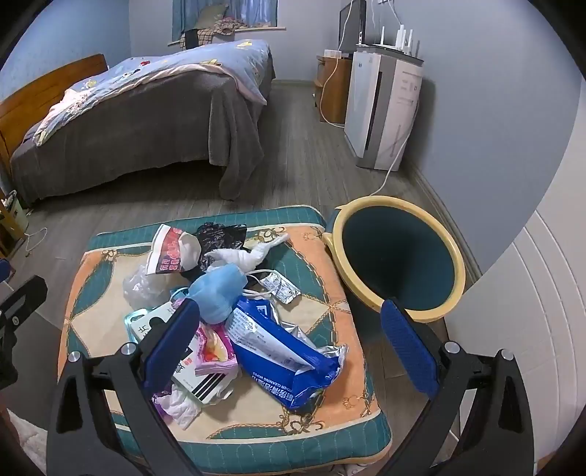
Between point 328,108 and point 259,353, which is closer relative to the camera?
point 259,353

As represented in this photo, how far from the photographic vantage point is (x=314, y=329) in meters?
0.275

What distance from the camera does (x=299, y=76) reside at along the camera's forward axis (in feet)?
8.340

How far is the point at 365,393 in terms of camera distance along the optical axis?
216 mm

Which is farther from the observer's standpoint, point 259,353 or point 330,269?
point 330,269

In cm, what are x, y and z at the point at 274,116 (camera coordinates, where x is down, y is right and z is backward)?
(-91.8, -11.8, -150.6)

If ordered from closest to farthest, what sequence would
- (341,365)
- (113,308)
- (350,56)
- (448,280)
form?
(341,365), (113,308), (448,280), (350,56)

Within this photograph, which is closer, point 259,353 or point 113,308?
point 259,353

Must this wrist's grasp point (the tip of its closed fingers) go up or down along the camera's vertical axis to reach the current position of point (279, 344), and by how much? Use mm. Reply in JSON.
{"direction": "down", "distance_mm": 74}

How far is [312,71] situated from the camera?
8.136 feet

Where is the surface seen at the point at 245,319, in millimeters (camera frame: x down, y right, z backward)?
(91, -50, -240)

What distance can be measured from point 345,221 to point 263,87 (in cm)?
130.1

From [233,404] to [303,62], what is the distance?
3.409 meters

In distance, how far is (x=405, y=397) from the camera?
0.378m

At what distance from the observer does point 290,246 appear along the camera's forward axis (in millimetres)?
370

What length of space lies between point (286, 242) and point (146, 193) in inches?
32.52

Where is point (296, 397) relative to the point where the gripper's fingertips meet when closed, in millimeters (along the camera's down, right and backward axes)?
(120, 6, -54)

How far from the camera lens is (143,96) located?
0.565 m

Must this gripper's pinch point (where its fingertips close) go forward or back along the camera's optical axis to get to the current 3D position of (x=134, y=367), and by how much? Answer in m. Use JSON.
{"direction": "back", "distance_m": 0.076}

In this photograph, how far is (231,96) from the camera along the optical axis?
1.998 feet

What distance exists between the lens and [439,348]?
0.063 m

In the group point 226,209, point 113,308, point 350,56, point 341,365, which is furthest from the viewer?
point 350,56

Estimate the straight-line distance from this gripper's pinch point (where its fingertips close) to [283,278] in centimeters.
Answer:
19.4

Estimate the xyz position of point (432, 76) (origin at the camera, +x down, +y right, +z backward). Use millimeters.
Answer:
(-715, 627, -638)

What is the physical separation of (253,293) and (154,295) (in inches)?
5.55

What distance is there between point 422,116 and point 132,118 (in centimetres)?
124.3

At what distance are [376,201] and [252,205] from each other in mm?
499
